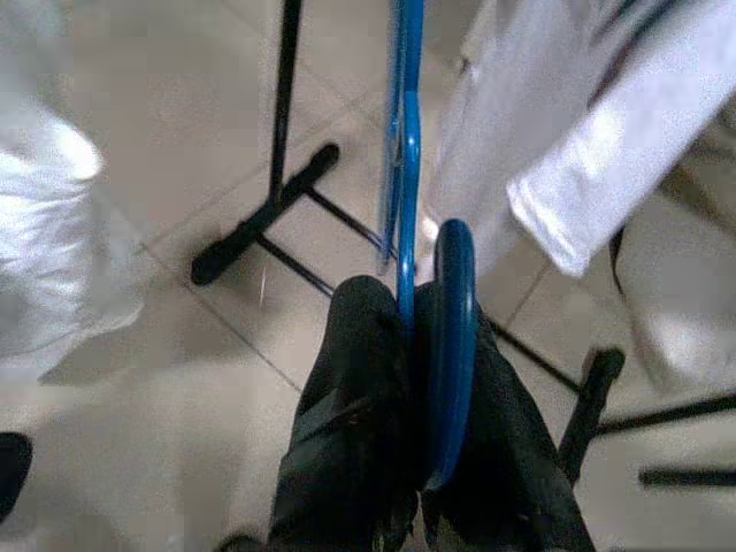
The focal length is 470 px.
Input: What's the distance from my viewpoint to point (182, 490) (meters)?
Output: Maybe 0.644 m.
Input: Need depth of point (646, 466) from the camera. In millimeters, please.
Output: Maybe 797 mm.
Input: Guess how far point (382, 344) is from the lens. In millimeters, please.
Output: The camera is 69 mm from point (382, 344).
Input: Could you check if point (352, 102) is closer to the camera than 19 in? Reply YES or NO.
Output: NO
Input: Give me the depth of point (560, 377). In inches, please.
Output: 32.6 in from the camera.
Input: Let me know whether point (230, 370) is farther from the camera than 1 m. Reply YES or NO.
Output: NO
